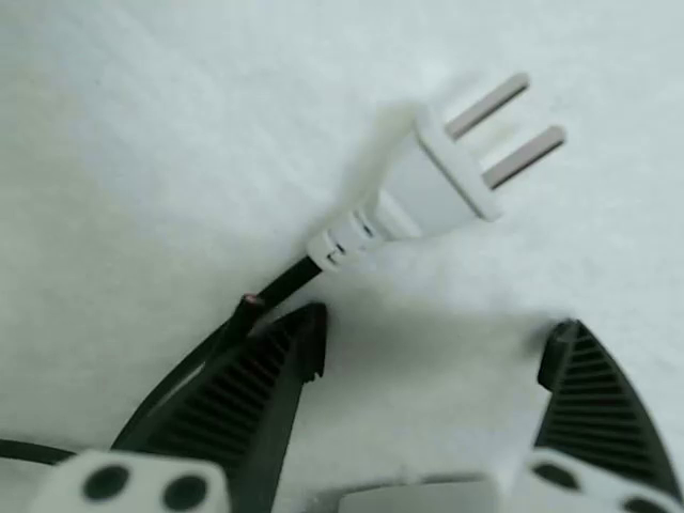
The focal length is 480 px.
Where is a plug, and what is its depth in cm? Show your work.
Location: (435, 187)
Opposite edges: (396, 147), (475, 217)
Apparent size = sqrt((475 - 396)^2 + (217 - 147)^2) = 106 px
Physical size: about 2.0 cm
Distance = focal length * physical size / apparent size = 480 * 2.0 / 106 = 9.1 cm
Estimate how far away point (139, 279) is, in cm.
11.4
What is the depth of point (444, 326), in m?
0.118
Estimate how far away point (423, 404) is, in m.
0.131
